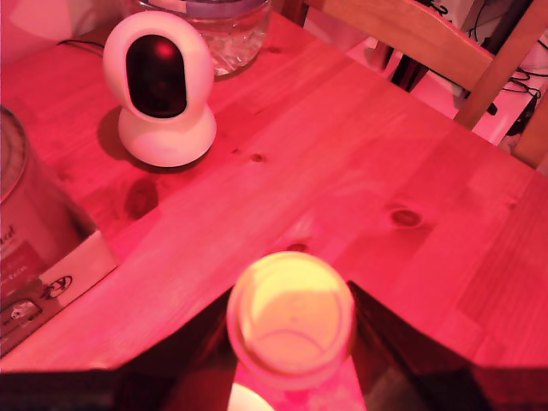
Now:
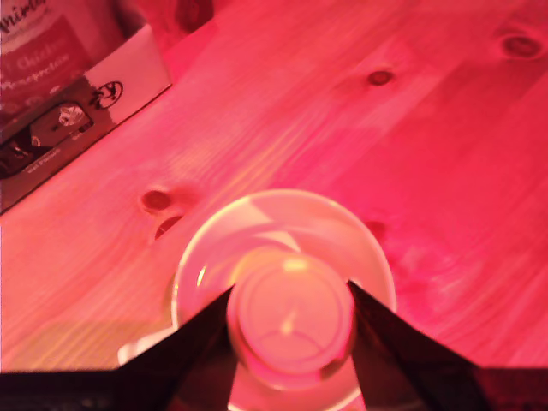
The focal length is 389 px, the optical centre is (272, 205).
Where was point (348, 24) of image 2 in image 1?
[269, 206]
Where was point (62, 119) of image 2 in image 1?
[14, 314]
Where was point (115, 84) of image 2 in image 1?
[65, 278]
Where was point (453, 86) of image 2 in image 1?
[355, 253]
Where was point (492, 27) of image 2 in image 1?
[381, 204]
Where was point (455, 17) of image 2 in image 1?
[352, 197]
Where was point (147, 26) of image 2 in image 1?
[98, 231]
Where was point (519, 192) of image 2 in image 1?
hidden
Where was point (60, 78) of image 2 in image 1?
[17, 283]
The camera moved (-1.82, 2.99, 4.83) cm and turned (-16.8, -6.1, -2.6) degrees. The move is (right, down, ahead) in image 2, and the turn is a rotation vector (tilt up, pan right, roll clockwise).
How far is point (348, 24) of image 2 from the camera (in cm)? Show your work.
In image 1: (269, 206)
Lens distortion: small
With the camera's turn undone = (269, 206) rotated by (16.8, 6.1, 2.6) degrees = (314, 89)
Disparity in y = 89 − 24 = 65 px
Pixels from centre = 89 − 205 = -116 px
Depth = (focal length × move down − pixels from centre × move ahead) ÷ disparity = (389 × 2.99 − (-116) × 4.83) ÷ 65 = (1163.11 − (-560.28)) ÷ 65 = 1723.39 ÷ 65 = 26.5 cm
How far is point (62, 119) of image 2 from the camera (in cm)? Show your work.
In image 1: (14, 314)
Lens distortion: small
With the camera's turn undone = (14, 314) rotated by (16.8, 6.1, 2.6) degrees = (75, 184)
Disparity in y = 184 − 119 = 65 px
Pixels from centre = 184 − 205 = -21 px
Depth = (focal length × move down − pixels from centre × move ahead) ÷ disparity = (389 × 2.99 − (-21) × 4.83) ÷ 65 = (1163.11 − (-101.43)) ÷ 65 = 1264.54 ÷ 65 = 19.5 cm
